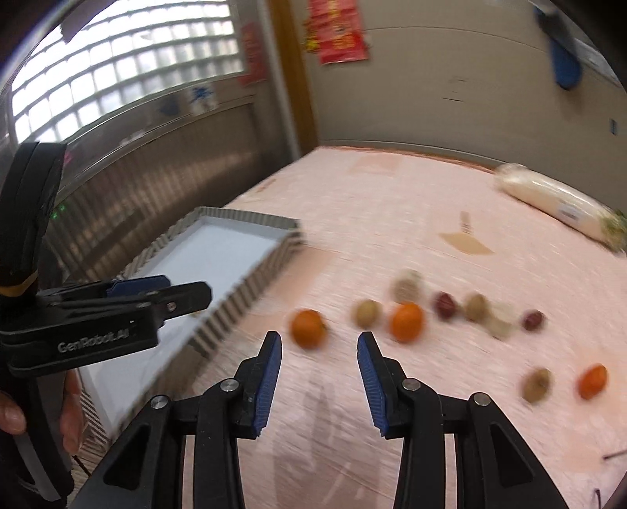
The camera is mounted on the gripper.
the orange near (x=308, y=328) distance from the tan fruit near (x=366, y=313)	0.050 metres
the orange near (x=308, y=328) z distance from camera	0.184 metres
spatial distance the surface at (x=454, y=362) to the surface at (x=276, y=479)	0.162 metres
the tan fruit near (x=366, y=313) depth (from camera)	0.194 metres
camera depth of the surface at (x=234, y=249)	0.323 metres
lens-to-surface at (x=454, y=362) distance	0.163 metres
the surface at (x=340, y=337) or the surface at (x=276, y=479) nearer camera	The surface at (x=276, y=479)
